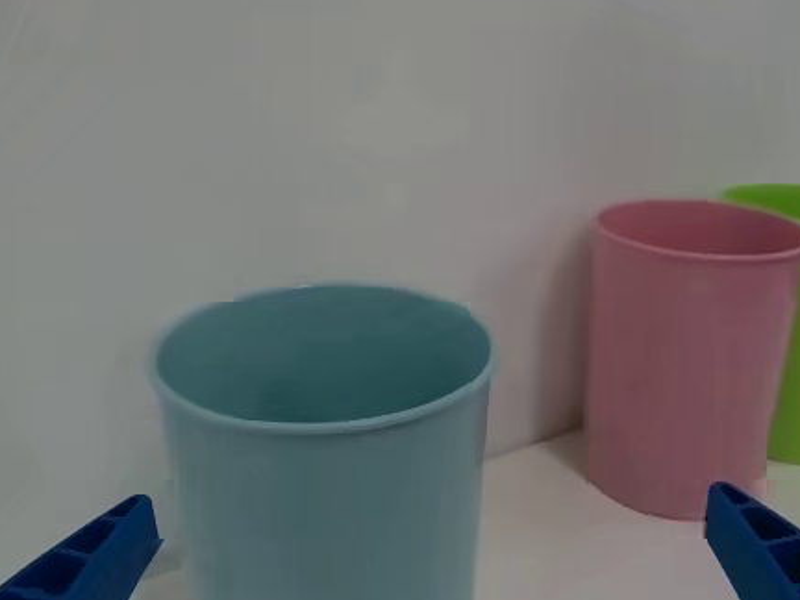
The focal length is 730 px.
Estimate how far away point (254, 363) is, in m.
0.415
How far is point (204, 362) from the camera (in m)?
0.386
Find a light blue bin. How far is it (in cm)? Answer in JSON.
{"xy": [330, 580], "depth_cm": 31.1}
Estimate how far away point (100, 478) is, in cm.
48.9
